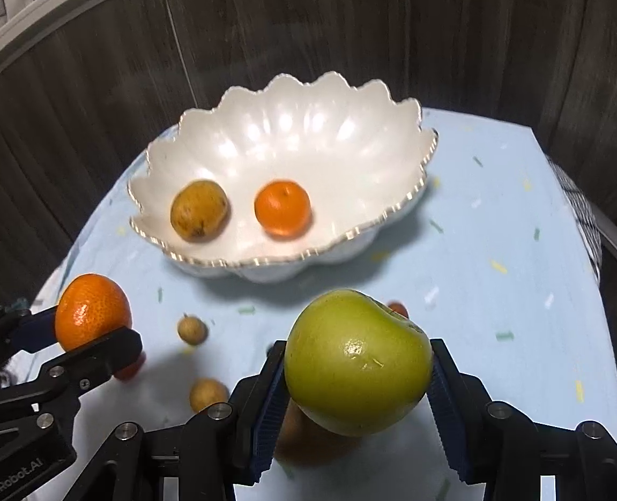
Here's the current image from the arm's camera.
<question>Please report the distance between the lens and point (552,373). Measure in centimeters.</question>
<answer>16.6 cm</answer>
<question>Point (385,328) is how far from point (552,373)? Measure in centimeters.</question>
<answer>17.2 cm</answer>
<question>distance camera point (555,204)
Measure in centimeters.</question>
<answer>25.2 cm</answer>
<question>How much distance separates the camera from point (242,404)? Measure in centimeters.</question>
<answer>8.4 cm</answer>
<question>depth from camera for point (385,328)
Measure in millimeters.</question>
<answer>88 mm</answer>
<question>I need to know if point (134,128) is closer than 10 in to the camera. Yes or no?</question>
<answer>no</answer>
